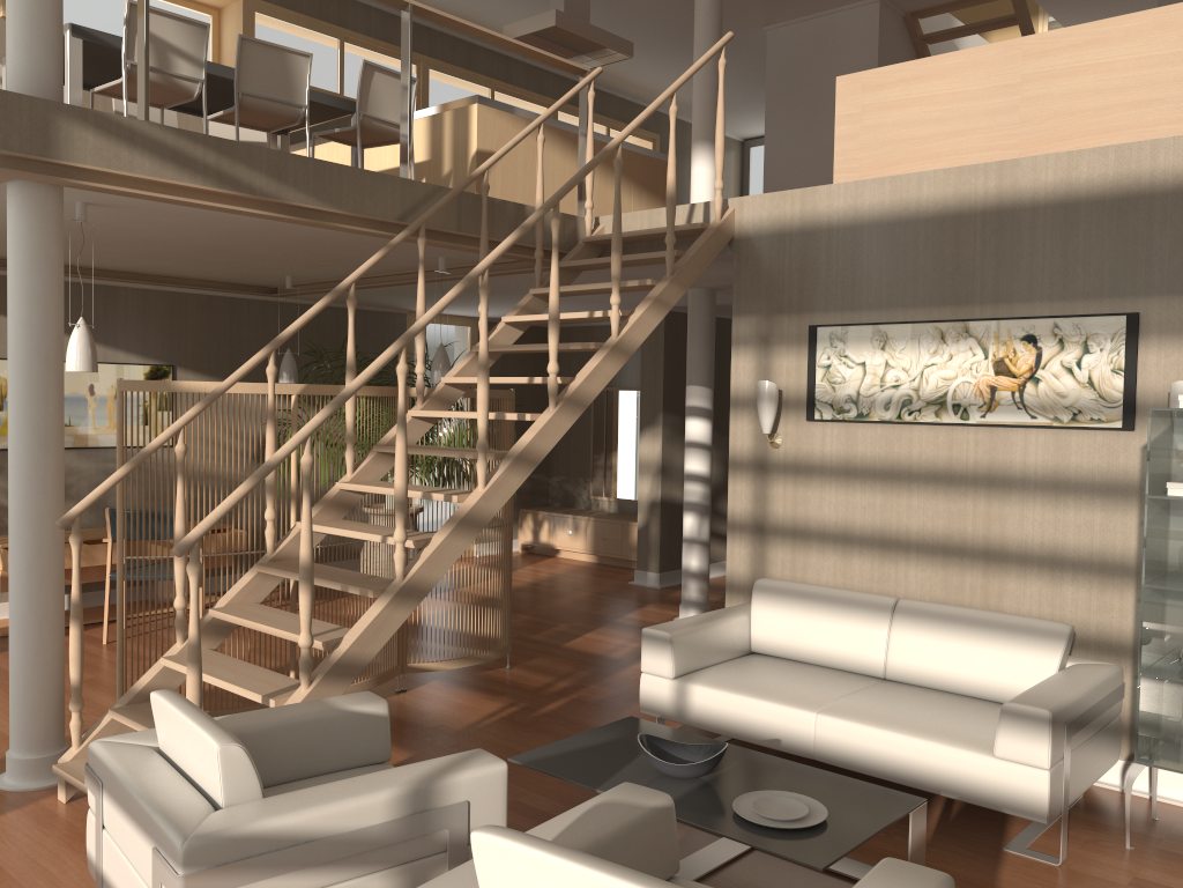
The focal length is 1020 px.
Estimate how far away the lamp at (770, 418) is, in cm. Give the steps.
Opposite edges: (768, 380), (771, 447)
Physical size: about 34.9 cm
Size in pixels = sqrt((771 - 768)^2 + (447 - 380)^2) = 67 px
Distance from the camera = focal length * physical size / size in pixels = 1020 * 34.9 / 67 = 531.3 cm
